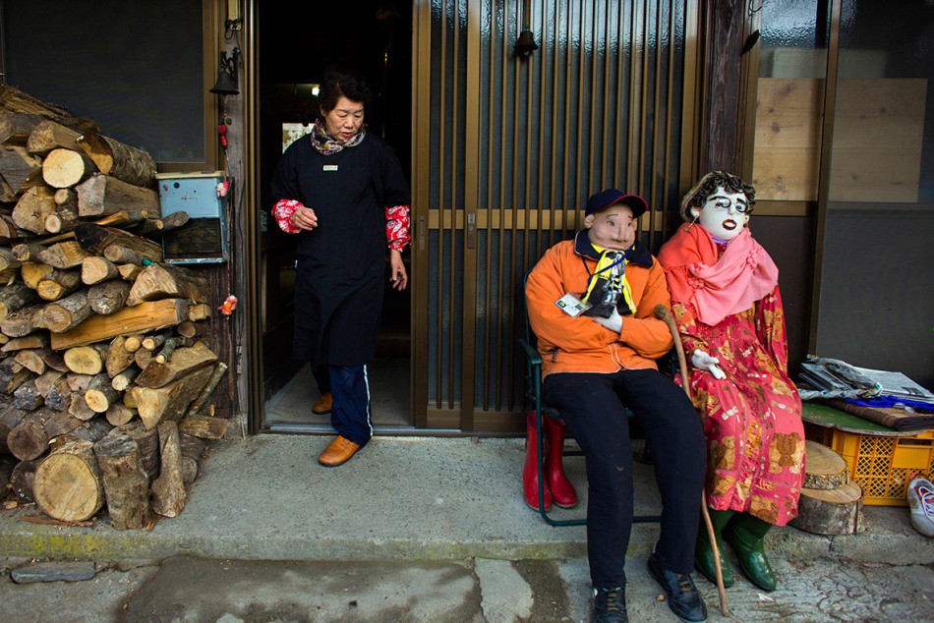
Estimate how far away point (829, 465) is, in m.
2.809
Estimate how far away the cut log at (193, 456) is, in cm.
328.4
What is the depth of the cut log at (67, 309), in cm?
282.8
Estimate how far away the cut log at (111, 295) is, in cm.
295.5
